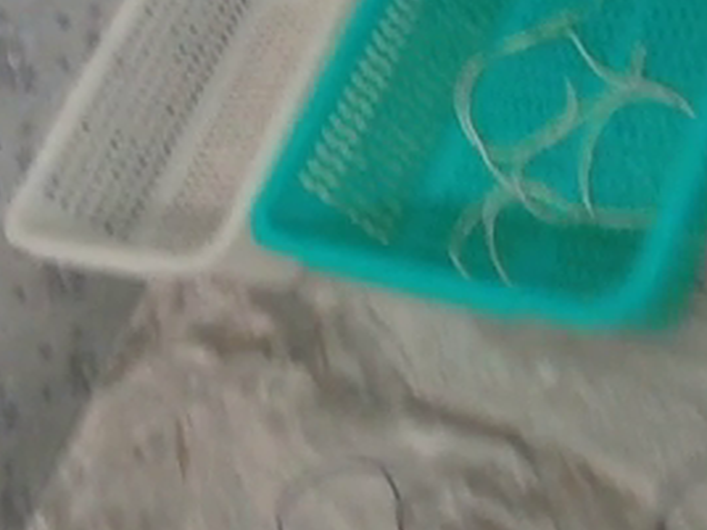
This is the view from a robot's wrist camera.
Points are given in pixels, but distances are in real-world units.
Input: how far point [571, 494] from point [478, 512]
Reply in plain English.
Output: From point [571, 494] to point [478, 512] it is 5.2 centimetres.
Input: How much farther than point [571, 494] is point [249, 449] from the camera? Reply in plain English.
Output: The range offset of point [249, 449] beyond point [571, 494] is 13.6 centimetres.
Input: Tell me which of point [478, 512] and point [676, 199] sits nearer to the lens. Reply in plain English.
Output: In the depth comparison of point [478, 512] and point [676, 199], the closer one is point [676, 199].
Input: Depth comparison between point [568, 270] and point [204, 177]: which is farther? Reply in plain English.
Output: Of the pair point [568, 270] and point [204, 177], the one farther out is point [204, 177].
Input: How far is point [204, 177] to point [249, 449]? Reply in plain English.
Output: A straight line from point [204, 177] to point [249, 449] would be 25.3 centimetres long.
